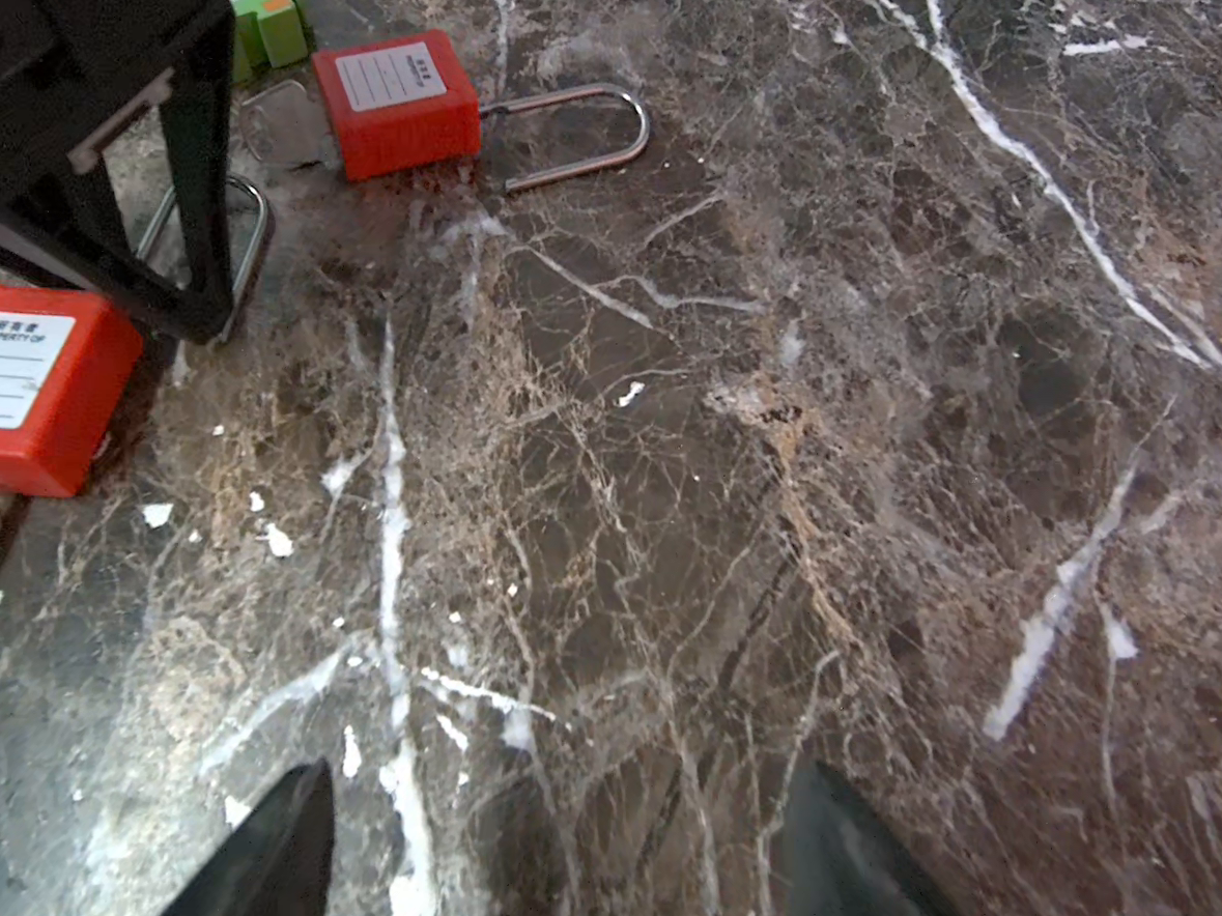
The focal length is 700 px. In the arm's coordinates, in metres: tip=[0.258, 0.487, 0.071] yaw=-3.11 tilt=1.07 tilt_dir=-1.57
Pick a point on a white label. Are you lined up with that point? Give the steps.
White label: pixel (386, 77)
Going straight down, the gripper lands at: (530, 837)
Gap right in the image ≈ -0.050 m
Gap up in the image ≈ 0.197 m
Image right, in the arm's axes = (cos(yaw), sin(yaw)) = (cos(-3.11), sin(-3.11)) = (-1.000, -0.032)
Image up, in the arm's axes = (-sin(yaw), cos(yaw)) = (0.032, -1.000)
Move = gap right × image right + gap up × image up = -0.050 × (-1.000, -0.032) + 0.197 × (0.032, -1.000) = (0.056, -0.195) m
Target = tip + move = (0.258, 0.487) + (0.056, -0.195) = (0.314, 0.292) m
Length of the move = √(0.056² + (-0.195)²) = 0.203 m
Lined up (within 0.02 m)? 0.203 ≥ 0.02, so no
